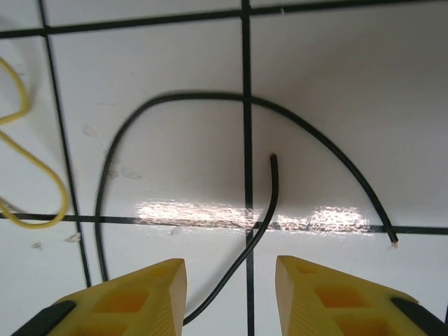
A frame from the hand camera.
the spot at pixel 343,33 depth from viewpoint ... 12 cm
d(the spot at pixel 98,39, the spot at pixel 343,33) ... 11 cm
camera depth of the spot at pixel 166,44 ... 13 cm
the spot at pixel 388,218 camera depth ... 13 cm
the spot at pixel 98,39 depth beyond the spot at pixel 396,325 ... 8 cm
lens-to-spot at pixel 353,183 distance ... 13 cm
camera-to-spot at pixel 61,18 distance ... 13 cm
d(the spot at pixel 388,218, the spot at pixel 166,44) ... 13 cm
